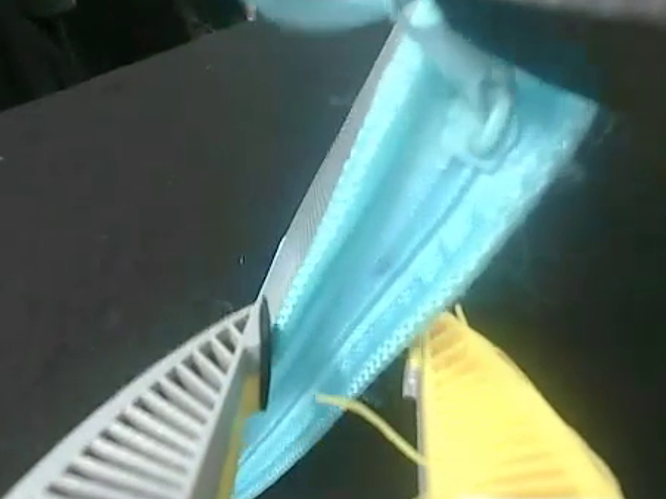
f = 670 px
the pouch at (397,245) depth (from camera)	129mm
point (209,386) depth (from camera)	113mm
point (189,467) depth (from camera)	93mm
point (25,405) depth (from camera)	301mm
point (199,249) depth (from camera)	357mm
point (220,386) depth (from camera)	111mm
